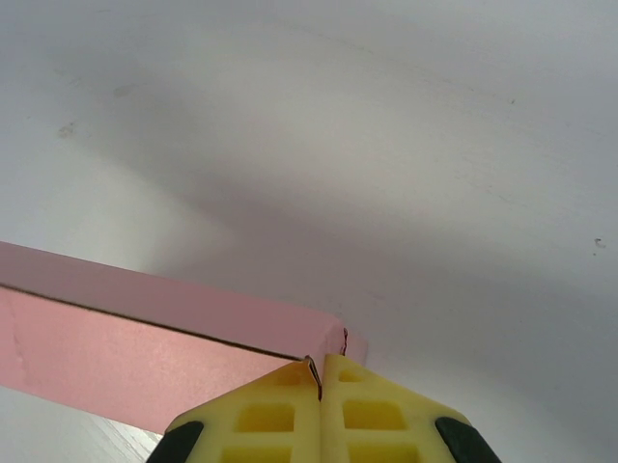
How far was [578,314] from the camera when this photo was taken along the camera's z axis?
186mm

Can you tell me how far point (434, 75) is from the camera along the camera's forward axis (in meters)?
0.245

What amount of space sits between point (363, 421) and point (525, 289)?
0.518 ft

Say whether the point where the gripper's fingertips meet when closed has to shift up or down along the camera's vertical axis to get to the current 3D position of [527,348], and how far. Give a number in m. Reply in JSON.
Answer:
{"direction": "down", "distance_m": 0.023}

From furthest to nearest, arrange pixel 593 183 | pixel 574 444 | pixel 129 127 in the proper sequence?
pixel 129 127, pixel 593 183, pixel 574 444

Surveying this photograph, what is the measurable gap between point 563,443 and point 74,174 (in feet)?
1.115

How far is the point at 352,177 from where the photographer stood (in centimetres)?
23.3

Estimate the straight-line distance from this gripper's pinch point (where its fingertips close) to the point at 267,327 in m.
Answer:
0.028

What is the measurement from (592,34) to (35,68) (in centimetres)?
42.5

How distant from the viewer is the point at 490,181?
216mm

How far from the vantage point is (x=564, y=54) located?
0.232 metres

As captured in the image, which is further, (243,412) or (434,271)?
(434,271)

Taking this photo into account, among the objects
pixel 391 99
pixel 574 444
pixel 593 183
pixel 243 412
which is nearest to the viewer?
pixel 243 412

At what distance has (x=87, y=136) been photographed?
28.7 cm

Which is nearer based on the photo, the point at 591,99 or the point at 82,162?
the point at 591,99

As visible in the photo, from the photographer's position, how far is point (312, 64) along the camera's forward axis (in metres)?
0.267

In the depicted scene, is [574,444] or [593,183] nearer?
[574,444]

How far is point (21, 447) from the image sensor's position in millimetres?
220

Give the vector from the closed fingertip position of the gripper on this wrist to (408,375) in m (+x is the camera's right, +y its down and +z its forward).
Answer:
(0.049, 0.038, 0.098)

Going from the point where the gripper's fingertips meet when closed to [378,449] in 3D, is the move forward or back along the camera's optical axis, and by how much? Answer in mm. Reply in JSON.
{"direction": "back", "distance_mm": 34}

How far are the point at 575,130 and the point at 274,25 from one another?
0.711 feet

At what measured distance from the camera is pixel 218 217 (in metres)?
0.242

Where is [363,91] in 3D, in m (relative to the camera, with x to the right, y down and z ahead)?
(0.035, -0.094, 0.251)

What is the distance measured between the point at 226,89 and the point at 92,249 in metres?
0.146

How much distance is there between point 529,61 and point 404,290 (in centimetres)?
16.7

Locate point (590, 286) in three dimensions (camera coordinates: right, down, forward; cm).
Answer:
(14.1, 2.8, 18.9)

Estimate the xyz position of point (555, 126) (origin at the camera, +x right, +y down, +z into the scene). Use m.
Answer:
(0.143, -0.061, 0.218)
